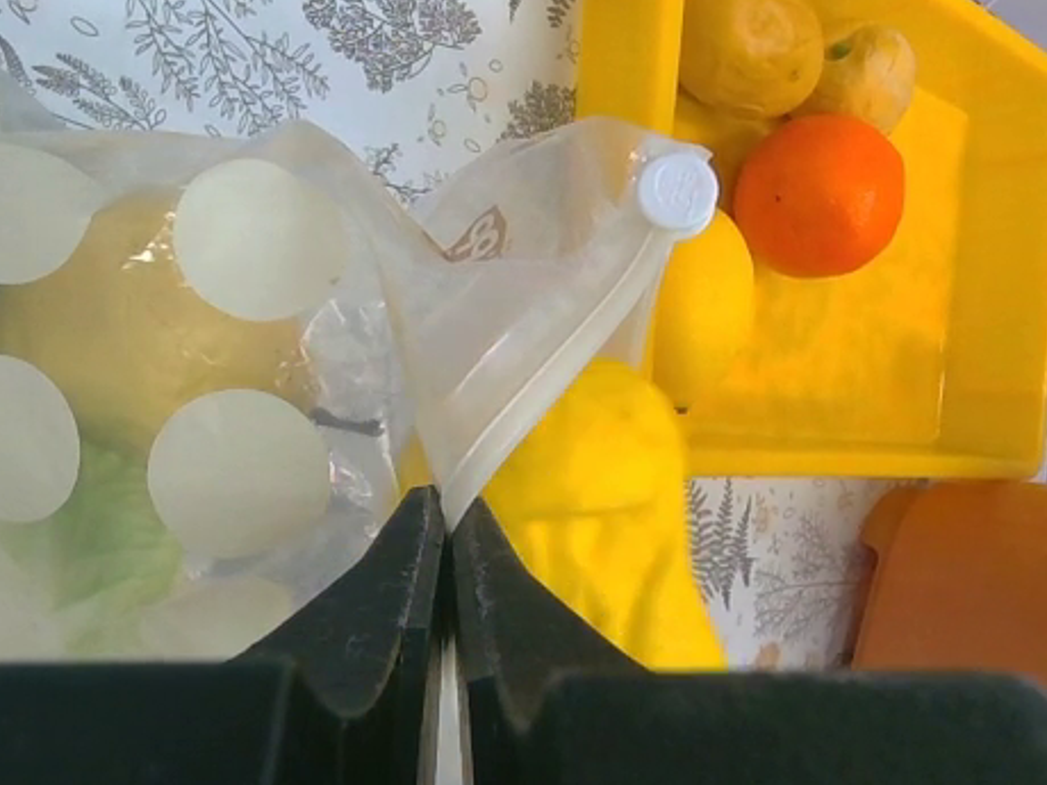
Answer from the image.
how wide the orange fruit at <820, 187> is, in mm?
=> Roughly 74 mm
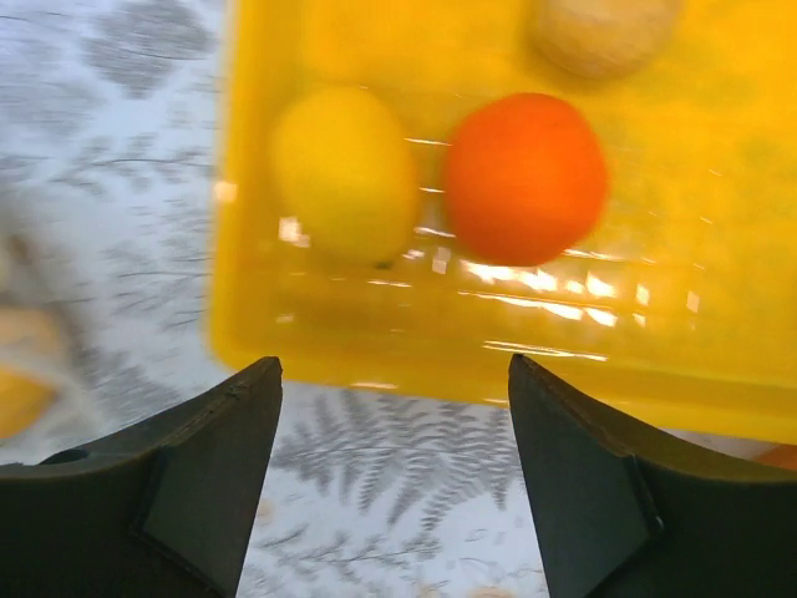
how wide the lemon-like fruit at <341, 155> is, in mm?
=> Roughly 61 mm
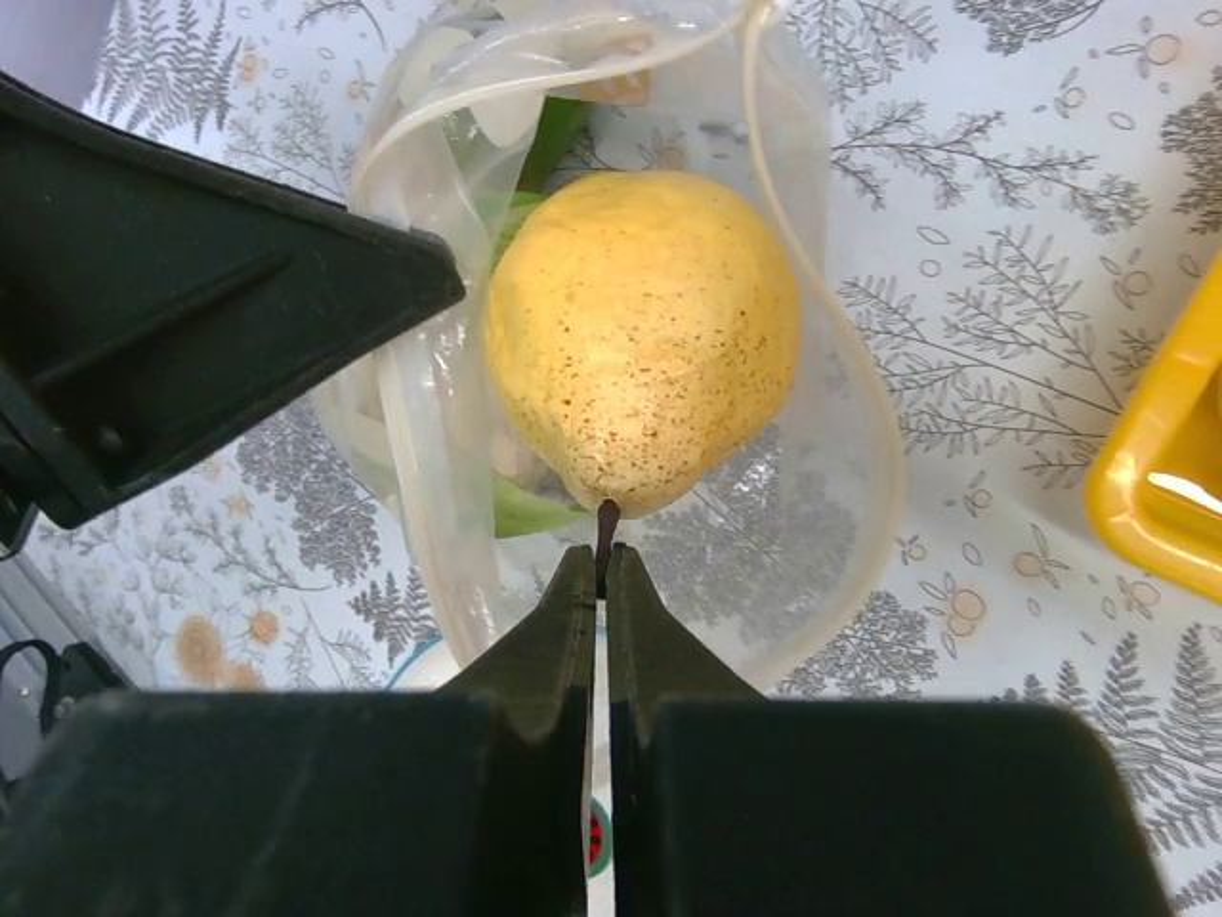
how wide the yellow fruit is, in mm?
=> Roughly 68 mm
